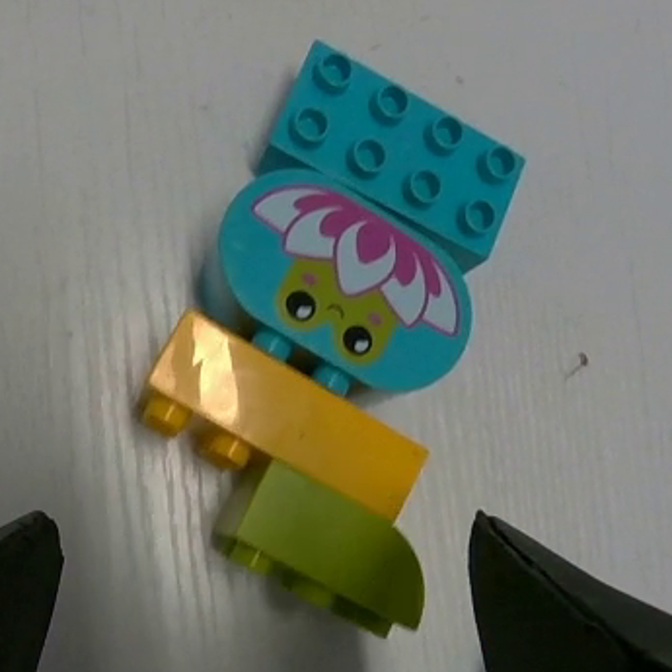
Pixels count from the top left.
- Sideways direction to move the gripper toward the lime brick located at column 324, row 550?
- right
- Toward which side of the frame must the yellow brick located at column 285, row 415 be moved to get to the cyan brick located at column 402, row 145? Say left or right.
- right
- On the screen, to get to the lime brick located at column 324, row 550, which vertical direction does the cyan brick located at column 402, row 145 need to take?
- down
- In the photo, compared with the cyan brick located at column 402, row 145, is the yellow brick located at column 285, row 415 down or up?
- down
